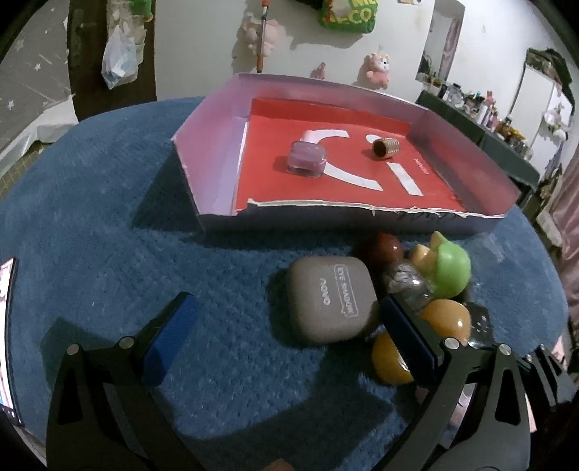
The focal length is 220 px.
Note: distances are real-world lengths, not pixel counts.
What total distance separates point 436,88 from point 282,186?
171.7cm

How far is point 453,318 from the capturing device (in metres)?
0.088

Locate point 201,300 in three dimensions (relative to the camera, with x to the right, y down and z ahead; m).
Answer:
(-0.048, 0.039, 0.114)

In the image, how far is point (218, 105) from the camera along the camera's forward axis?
0.586 feet

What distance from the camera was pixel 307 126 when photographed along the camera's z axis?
0.931 ft

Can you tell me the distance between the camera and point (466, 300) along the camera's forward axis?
4.38 inches

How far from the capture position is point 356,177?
0.213 metres

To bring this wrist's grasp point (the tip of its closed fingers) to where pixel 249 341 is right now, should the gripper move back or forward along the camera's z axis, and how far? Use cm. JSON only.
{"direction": "back", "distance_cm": 2.7}

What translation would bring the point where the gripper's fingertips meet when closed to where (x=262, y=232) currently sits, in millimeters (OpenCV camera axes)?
(-17, -34, 20)

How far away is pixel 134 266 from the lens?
4.69 inches

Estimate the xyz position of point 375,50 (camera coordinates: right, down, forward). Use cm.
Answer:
(56.2, -115.6, 99.4)

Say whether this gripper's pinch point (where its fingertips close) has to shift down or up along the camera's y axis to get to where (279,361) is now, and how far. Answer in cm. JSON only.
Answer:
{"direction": "down", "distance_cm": 3.0}

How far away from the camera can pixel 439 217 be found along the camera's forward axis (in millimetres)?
135

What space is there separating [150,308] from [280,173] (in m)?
0.153

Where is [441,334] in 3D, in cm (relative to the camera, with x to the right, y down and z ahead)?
(8.1, 5.4, 8.7)

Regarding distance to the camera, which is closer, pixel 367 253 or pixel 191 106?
pixel 367 253

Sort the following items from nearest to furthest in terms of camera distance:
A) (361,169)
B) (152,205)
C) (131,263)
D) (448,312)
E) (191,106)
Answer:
(448,312), (131,263), (152,205), (361,169), (191,106)

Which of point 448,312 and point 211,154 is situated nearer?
point 448,312

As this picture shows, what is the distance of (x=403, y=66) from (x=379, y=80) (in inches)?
11.07

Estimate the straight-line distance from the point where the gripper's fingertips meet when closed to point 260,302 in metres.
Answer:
0.020

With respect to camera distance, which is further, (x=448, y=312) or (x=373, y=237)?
(x=373, y=237)

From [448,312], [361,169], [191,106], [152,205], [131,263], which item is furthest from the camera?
[191,106]

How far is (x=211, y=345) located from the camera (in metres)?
0.099

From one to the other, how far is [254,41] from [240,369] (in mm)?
1382

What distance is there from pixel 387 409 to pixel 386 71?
1.565m

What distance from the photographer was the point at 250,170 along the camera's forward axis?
0.645 feet

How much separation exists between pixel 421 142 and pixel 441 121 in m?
0.059
